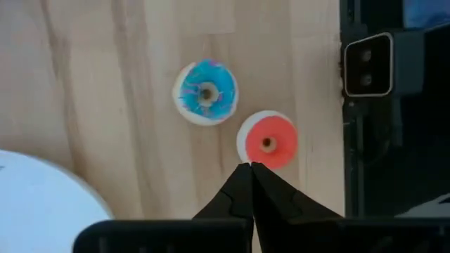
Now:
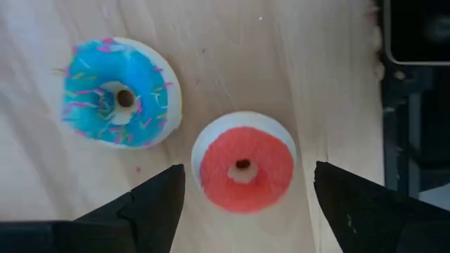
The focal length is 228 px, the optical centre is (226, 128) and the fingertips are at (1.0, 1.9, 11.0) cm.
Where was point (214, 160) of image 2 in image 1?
[254, 135]
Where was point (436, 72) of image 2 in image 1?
[370, 104]
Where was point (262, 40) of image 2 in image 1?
[283, 75]
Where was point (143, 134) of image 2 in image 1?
[220, 112]
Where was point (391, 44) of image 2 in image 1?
[347, 86]
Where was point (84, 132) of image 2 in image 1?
[187, 107]
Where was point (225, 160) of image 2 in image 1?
[260, 136]
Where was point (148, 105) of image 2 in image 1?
[225, 97]
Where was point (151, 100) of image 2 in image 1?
[228, 94]
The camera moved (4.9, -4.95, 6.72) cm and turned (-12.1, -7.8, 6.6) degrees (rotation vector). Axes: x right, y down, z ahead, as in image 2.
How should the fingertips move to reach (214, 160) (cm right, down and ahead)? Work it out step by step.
In image 1: (254, 135)
Lens distortion: small
Without the rotation = (254, 135) rotated by (12.1, 7.8, -6.6) degrees = (285, 81)
Shift in y = 81 - 160 = -79 px
Pixels from centre = 81 - 128 = -47 px
Depth = (focal length × move down - pixels from centre × move ahead) / shift = (228 × (-4.95) - (-47) × 6.72) / (-79) = (-1128.6 - (-315.84)) / (-79) = -812.76 / (-79) = 10.3 cm
Right of the camera = (x - centre x) × depth / focal length = (214 - 226) × 10.3 / 228 = -0.5 cm
Down from the camera = (y - centre y) × depth / focal length = (160 - 128) × 10.3 / 228 = 1.4 cm
From the fingertips = (right, down, depth) - fingertips = (-0.5, 1.4, 10.3) - (1.0, 1.9, 11.0) = (-1.5, -0.5, -0.7) cm
Between the fingers? yes
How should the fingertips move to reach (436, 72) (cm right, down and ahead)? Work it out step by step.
In image 1: (370, 104)
Lens distortion: small
Without the rotation = (370, 104) rotated by (12.1, 7.8, -6.6) degrees = (421, 26)
Shift in y = 26 - 72 = -46 px
Pixels from centre = 26 - 128 = -102 px
Depth = (focal length × move down - pixels from centre × move ahead) / shift = (228 × (-4.95) - (-102) × 6.72) / (-46) = (-1128.6 - (-685.44)) / (-46) = -443.16 / (-46) = 9.6 cm
Right of the camera = (x - centre x) × depth / focal length = (436 - 226) × 9.6 / 228 = 8.8 cm
Down from the camera = (y - centre y) × depth / focal length = (72 - 128) × 9.6 / 228 = -2.4 cm
From the fingertips = (right, down, depth) - fingertips = (8.8, -2.4, 9.6) - (1.0, 1.9, 11.0) = (7.8, -4.3, -1.4) cm
Between the fingers? no
